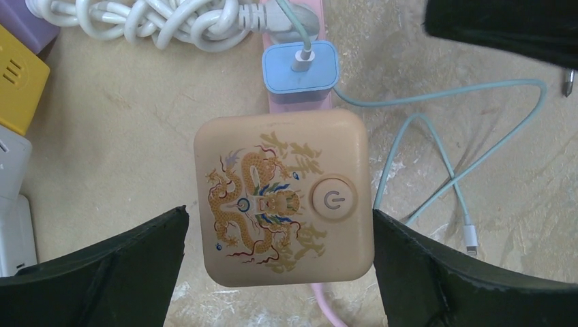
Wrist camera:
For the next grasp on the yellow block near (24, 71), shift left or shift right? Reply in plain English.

Should be left.

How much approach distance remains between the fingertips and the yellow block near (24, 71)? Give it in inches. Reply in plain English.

3.7 in forward.

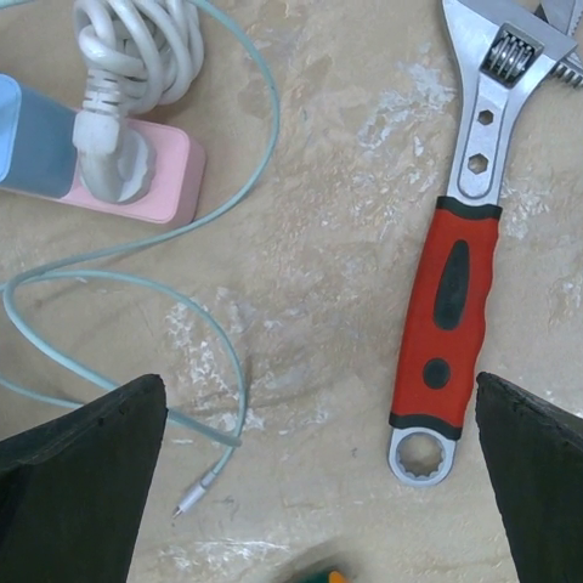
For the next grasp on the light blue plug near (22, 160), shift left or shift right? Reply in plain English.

Should be left.

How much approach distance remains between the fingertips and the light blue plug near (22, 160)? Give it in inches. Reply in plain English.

3.9 in forward.

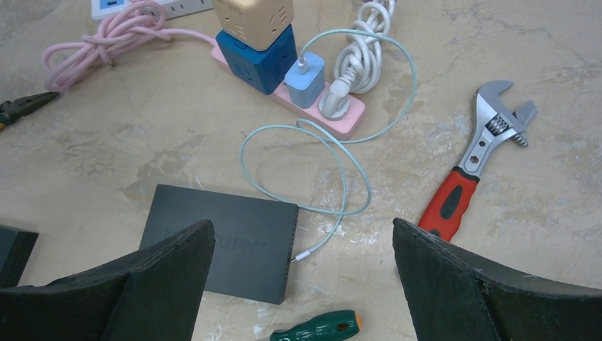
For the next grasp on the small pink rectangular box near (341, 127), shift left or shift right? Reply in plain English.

Should be right.

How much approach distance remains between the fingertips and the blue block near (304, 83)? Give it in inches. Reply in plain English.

7.6 in forward.

